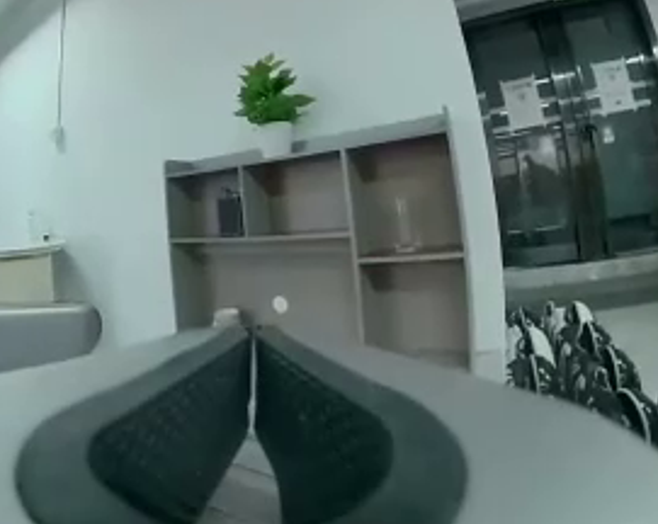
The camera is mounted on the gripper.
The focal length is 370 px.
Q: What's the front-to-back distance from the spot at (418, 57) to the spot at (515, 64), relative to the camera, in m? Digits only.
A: 2.17
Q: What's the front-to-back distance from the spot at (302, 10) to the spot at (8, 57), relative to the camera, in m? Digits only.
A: 0.81
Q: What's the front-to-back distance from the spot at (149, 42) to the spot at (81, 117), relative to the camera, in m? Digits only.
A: 0.25
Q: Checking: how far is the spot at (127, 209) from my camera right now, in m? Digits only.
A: 1.39
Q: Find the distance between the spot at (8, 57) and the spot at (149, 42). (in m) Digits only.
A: 1.78
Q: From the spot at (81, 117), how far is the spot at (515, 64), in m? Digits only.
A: 3.63
